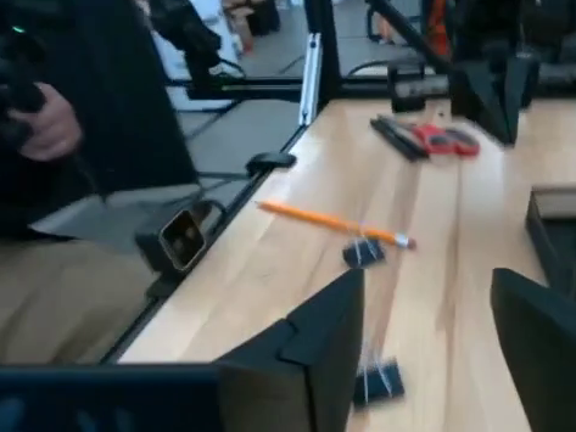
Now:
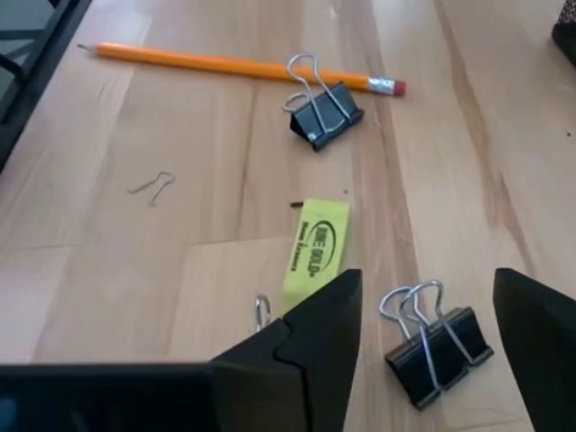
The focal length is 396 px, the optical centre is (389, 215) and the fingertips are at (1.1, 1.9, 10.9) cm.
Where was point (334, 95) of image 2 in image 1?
[370, 242]
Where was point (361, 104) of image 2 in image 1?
[386, 250]
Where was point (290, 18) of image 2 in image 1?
[366, 196]
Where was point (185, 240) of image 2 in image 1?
[272, 303]
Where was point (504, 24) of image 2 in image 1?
[497, 212]
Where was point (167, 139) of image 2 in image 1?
[280, 253]
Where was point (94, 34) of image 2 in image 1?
[262, 196]
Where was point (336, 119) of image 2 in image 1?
[367, 256]
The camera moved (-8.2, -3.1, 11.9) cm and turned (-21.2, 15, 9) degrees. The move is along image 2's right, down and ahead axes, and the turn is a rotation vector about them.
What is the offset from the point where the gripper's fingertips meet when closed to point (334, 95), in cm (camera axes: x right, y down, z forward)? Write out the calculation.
In image 1: (370, 242)
Lens distortion: small
With the camera's turn undone = (370, 242) rotated by (21.2, -15, -9) degrees = (251, 101)
Shift in x = 251 - 334 = -83 px
Pixels from centre = 251 - 389 = -138 px
Depth = (focal length * move right - pixels from centre * move ahead) / shift = (396 * (-8.2) - (-138) * 11.9) / (-83) = (-3247.2 - (-1642.2)) / (-83) = -1605 / (-83) = 19.3 cm
Right of the camera = (x - centre x) * depth / focal length = (334 - 389) * 19.3 / 396 = -2.7 cm
Down from the camera = (y - centre y) * depth / focal length = (95 - 215) * 19.3 / 396 = -5.8 cm
From the fingertips = (right, down, depth) - fingertips = (-2.7, -5.8, 19.3) - (1.1, 1.9, 10.9) = (-3.8, -7.7, 8.4) cm
Between the fingers? no
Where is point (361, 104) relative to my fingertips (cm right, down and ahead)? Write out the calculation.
In image 1: (386, 250)
Lens distortion: small
With the camera's turn undone = (386, 250) rotated by (21.2, -15, -9) degrees = (271, 107)
Shift in x = 271 - 361 = -90 px
Pixels from centre = 271 - 389 = -118 px
Depth = (focal length * move right - pixels from centre * move ahead) / shift = (396 * (-8.2) - (-118) * 11.9) / (-90) = (-3247.2 - (-1404.2)) / (-90) = -1843 / (-90) = 20.5 cm
Right of the camera = (x - centre x) * depth / focal length = (361 - 389) * 20.5 / 396 = -1.4 cm
Down from the camera = (y - centre y) * depth / focal length = (104 - 215) * 20.5 / 396 = -5.7 cm
From the fingertips = (right, down, depth) - fingertips = (-1.4, -5.7, 20.5) - (1.1, 1.9, 10.9) = (-2.5, -7.6, 9.6) cm
Between the fingers? no
